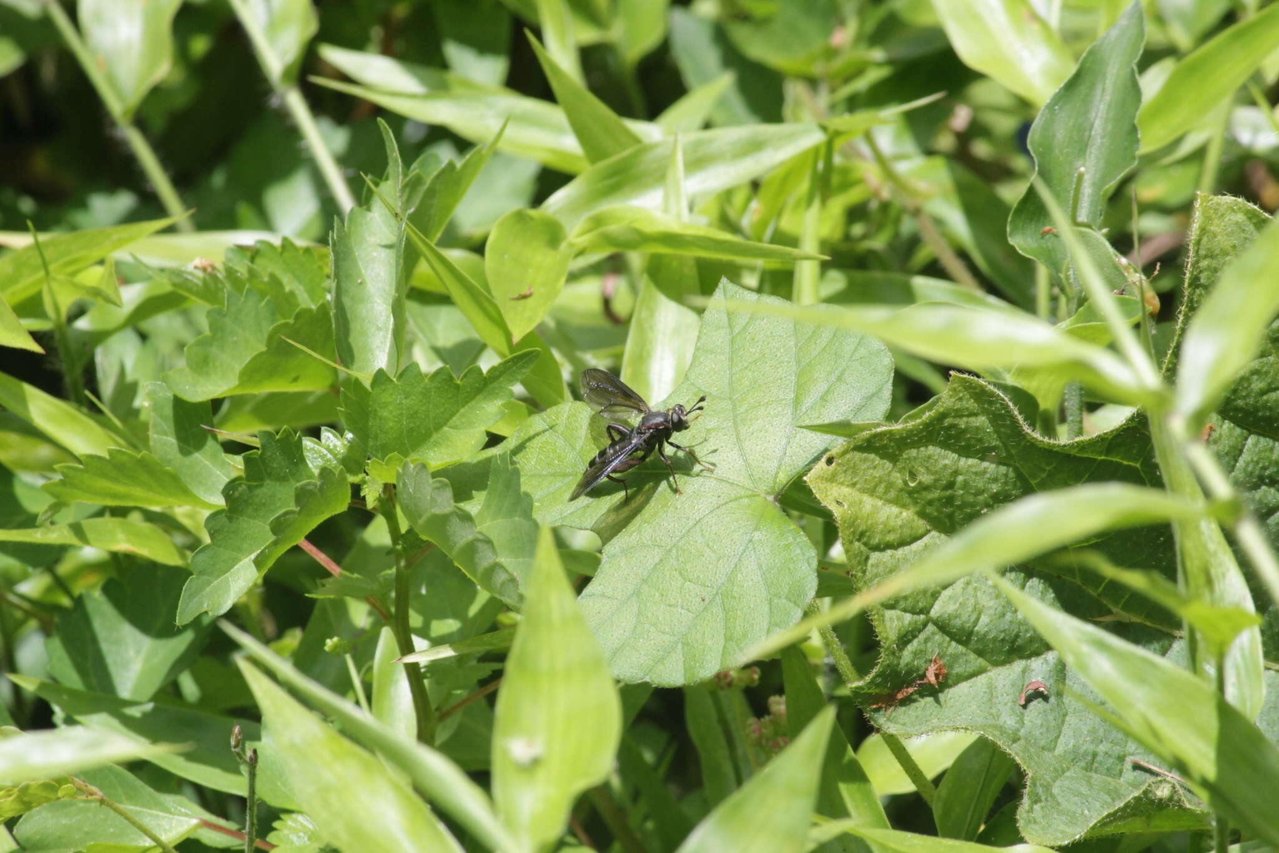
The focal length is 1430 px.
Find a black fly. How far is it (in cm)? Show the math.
Pixel: (631, 436)
Opposite edges: (594, 367), (677, 491)
Size in pixels = √((677 - 594)² + (491 - 367)²) = 149 px
True size ≈ 1.9 cm
Depth = focal length × true size / size in pixels = 1430 × 1.9 / 149 = 18.2 cm
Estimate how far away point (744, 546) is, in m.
0.16
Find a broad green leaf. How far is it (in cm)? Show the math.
Pixel: (975, 618)
Opposite edges: (928, 410), (1101, 829)
Size in pixels = √((1101 - 928)² + (829 - 410)²) = 453 px
True size ≈ 5.0 cm
Depth = focal length × true size / size in pixels = 1430 × 5.0 / 453 = 15.8 cm
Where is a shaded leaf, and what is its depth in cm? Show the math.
Pixel: (260, 522)
Opposite edges: (178, 622), (306, 440)
Size in pixels = √((306 - 178)² + (622 - 440)²) = 223 px
True size ≈ 2.4 cm
Depth = focal length × true size / size in pixels = 1430 × 2.4 / 223 = 15.4 cm
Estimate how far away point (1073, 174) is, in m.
0.18
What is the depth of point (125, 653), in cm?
19.7
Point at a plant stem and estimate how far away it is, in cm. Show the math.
Pixel: (403, 624)
Opposite edges: (388, 483), (426, 745)
Size in pixels = √((426 - 388)² + (745 - 483)²) = 265 px
True size ≈ 3.1 cm
Depth = focal length × true size / size in pixels = 1430 × 3.1 / 265 = 16.7 cm
